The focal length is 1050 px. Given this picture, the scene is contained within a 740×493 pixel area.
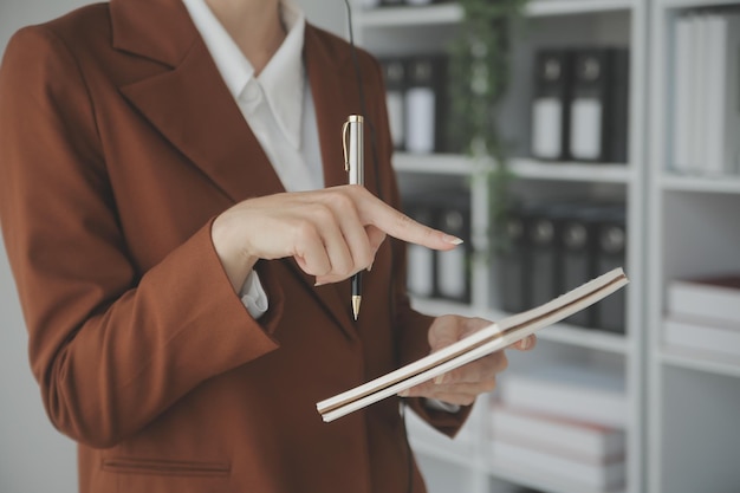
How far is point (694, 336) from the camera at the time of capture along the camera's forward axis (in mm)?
2480

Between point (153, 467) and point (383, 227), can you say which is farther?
point (153, 467)

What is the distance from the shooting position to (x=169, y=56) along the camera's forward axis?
115cm

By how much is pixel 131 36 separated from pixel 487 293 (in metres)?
1.96

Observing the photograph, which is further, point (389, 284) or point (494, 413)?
point (494, 413)

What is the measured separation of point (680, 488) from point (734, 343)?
0.43 meters

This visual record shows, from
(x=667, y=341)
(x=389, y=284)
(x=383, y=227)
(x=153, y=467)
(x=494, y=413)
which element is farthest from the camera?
(x=494, y=413)

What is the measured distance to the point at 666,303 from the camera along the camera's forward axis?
100 inches

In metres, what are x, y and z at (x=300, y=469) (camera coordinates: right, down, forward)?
(-0.08, 0.25, 1.16)

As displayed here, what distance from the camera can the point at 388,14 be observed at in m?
3.12

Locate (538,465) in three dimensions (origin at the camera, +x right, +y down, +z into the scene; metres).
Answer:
(0.46, 0.60, 2.88)

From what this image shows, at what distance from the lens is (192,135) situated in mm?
1117

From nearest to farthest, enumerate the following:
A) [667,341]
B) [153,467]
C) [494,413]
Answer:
[153,467] → [667,341] → [494,413]

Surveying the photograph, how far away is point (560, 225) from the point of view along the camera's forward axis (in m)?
2.79

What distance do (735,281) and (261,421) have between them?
5.72 ft

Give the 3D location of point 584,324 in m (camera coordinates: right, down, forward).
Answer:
(0.57, 0.21, 2.76)

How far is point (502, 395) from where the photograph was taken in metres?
3.03

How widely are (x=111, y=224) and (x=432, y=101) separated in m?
2.10

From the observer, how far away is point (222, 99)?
1.17 meters

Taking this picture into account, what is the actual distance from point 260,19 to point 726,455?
74.8 inches

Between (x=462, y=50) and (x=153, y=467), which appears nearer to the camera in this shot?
(x=153, y=467)

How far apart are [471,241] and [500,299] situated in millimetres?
189

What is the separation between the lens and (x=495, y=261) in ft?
9.75
